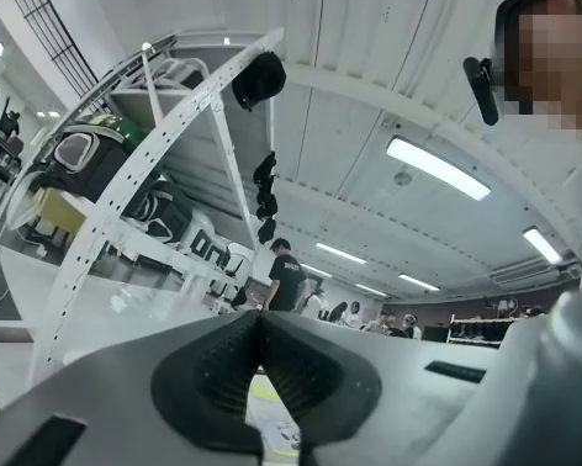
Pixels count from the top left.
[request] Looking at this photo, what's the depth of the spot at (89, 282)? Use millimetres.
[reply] 642 millimetres
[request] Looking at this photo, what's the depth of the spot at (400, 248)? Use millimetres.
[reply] 3987 millimetres
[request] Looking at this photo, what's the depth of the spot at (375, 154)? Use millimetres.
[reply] 2174 millimetres
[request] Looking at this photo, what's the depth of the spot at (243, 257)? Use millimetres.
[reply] 3055 millimetres
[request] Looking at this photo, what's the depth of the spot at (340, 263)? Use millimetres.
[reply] 5659 millimetres
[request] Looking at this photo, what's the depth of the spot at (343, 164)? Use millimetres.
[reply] 2536 millimetres
